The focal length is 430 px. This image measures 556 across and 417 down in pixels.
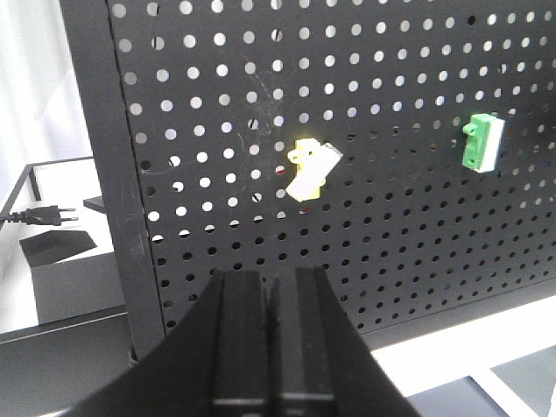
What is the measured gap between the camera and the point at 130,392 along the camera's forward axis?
0.066m

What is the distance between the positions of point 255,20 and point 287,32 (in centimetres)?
1.9

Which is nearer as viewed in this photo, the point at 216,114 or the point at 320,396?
the point at 320,396

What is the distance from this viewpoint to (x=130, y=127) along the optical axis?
0.749ft

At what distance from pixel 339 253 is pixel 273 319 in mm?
221

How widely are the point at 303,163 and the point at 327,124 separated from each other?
0.030 metres

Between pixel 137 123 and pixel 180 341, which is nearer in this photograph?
pixel 180 341

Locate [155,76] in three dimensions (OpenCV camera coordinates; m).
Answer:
(-0.064, -0.069, 0.222)

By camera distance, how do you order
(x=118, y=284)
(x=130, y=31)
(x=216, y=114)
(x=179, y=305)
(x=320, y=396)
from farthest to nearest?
(x=118, y=284) > (x=179, y=305) > (x=216, y=114) > (x=130, y=31) > (x=320, y=396)

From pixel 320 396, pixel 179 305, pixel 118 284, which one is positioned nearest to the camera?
pixel 320 396

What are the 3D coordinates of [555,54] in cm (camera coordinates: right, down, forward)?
(19.5, -10.9, 30.6)

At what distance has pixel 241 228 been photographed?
0.276 metres

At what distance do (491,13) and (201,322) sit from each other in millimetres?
282

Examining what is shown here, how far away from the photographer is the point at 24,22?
32.20 inches

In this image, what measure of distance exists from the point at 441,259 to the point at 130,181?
24.3 centimetres

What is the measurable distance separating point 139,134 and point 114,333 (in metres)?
0.158

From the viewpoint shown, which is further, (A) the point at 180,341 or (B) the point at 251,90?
(B) the point at 251,90

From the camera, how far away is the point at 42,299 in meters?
0.303

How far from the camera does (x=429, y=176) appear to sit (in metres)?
0.309

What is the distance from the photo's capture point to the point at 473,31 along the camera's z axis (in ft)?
0.901

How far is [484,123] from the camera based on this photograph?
286 mm

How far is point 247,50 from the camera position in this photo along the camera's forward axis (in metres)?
0.232

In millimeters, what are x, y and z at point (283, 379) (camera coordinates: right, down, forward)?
(1, 29, 75)
